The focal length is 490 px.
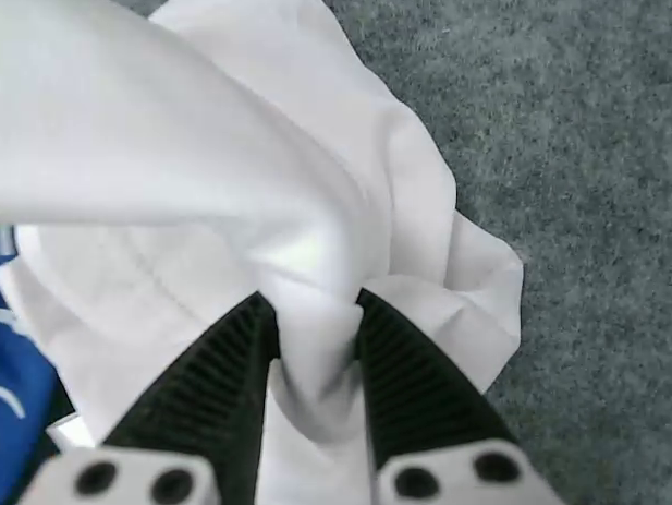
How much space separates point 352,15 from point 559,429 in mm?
160

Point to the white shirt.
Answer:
(204, 131)

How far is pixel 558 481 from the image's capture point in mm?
179

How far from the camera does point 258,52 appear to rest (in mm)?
156

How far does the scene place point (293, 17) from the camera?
15.8 centimetres

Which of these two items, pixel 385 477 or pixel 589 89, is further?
pixel 589 89

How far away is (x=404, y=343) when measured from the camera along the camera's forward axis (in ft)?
0.355

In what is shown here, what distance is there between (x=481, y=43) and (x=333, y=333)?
4.50 inches

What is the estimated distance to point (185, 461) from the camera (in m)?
0.076

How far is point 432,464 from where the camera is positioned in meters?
0.077

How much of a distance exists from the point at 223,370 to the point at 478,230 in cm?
10.1

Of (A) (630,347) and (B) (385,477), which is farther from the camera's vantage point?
(A) (630,347)

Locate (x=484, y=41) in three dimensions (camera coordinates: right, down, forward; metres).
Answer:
(0.051, -0.072, 0.169)

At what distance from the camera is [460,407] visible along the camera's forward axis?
0.090 metres

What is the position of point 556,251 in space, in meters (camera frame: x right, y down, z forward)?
(0.077, 0.000, 0.175)

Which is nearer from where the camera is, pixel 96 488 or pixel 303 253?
pixel 96 488

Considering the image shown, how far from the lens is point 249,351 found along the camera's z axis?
10.5 centimetres

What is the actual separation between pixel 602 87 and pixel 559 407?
0.113 metres
